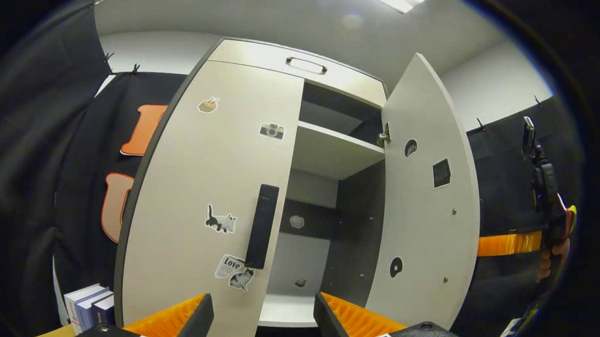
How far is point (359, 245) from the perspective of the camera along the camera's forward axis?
20.22 inches

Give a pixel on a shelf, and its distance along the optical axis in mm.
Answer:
[335, 152], 547 mm

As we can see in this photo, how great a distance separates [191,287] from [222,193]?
0.641ft

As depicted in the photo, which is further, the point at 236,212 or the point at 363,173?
the point at 363,173

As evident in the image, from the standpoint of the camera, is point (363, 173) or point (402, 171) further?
point (363, 173)

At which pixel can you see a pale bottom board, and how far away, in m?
[286, 312], 0.378 m

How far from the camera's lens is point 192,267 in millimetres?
268

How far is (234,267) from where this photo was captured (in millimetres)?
292

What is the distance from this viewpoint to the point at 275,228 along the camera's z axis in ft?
1.10

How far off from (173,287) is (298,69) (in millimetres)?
626

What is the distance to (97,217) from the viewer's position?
1.720 feet

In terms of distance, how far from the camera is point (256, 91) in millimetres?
432

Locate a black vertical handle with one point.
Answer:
(262, 225)

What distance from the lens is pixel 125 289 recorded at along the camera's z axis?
0.20 m

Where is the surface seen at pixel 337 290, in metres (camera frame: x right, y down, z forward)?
(0.127, 0.401, 0.512)

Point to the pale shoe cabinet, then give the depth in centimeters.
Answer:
[298, 65], 51.5 centimeters

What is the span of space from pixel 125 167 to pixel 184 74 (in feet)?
2.06

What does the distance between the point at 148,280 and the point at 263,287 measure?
0.20 meters

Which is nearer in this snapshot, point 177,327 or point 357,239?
point 177,327

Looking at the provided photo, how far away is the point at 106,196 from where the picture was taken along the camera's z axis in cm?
56.4

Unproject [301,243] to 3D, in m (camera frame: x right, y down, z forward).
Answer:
(0.012, 0.280, 0.645)
